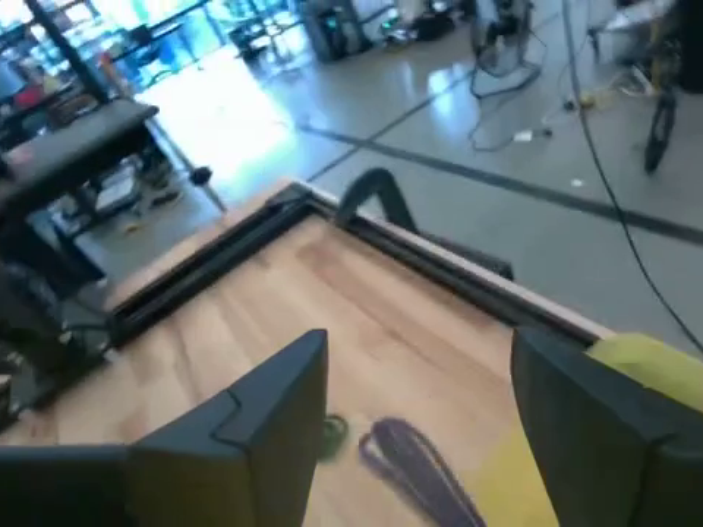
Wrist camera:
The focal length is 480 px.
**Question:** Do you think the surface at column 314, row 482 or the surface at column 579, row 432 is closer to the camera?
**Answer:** the surface at column 579, row 432

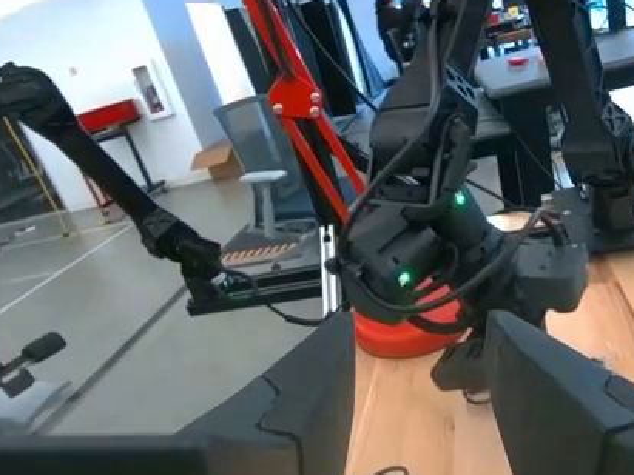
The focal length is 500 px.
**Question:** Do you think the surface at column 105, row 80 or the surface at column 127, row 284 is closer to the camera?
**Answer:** the surface at column 127, row 284

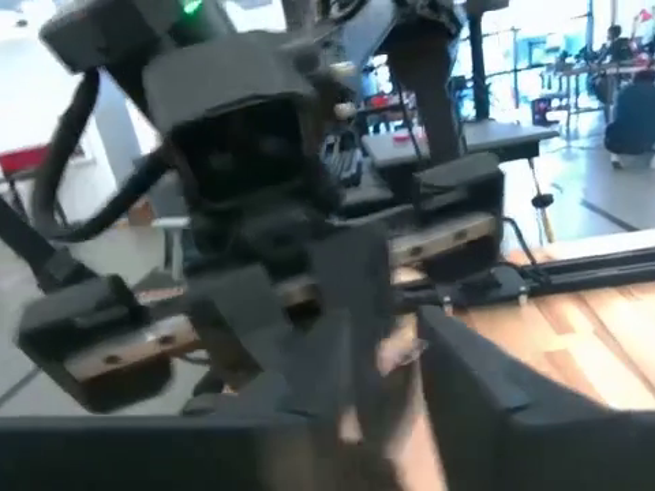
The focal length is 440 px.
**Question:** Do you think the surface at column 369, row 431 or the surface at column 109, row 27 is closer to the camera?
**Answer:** the surface at column 369, row 431

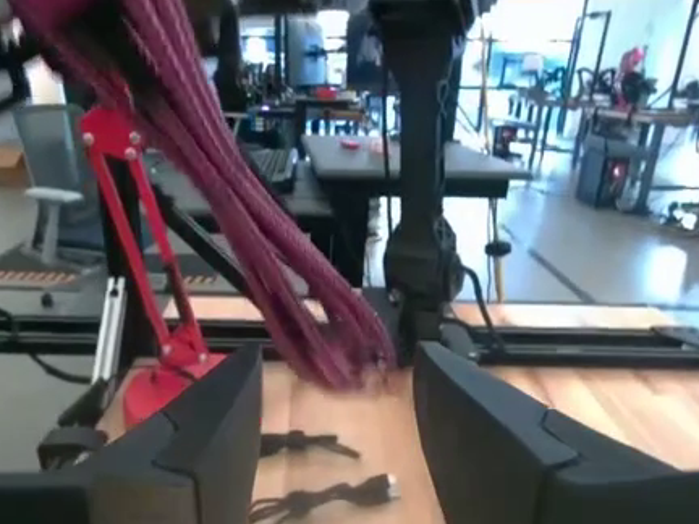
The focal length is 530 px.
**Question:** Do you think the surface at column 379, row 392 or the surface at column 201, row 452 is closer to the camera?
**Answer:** the surface at column 201, row 452

